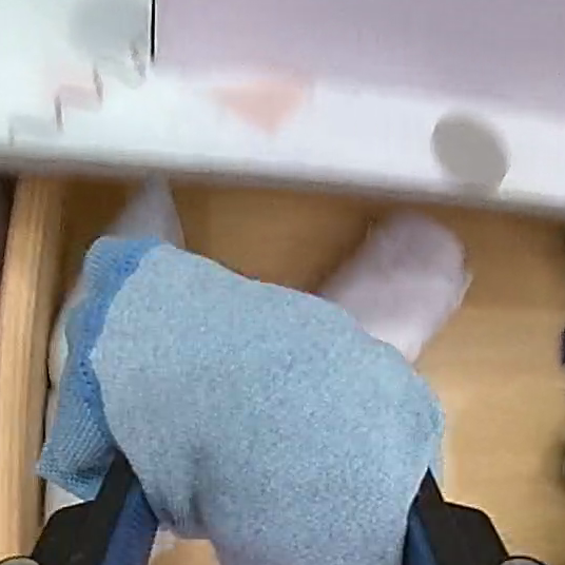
The wooden drawer is at a depth of 36.3cm.
The estimated width of the light blue knitted underwear roll is 4.9cm.
